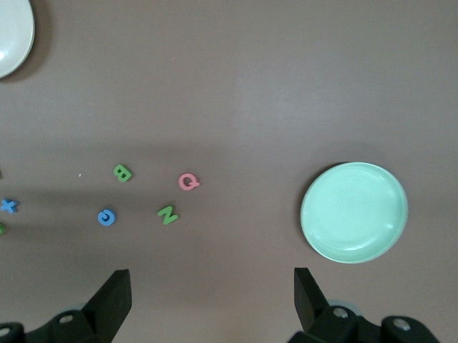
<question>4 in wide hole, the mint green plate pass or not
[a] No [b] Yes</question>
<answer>[a]</answer>
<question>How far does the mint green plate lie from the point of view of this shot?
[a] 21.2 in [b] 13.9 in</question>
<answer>[a]</answer>
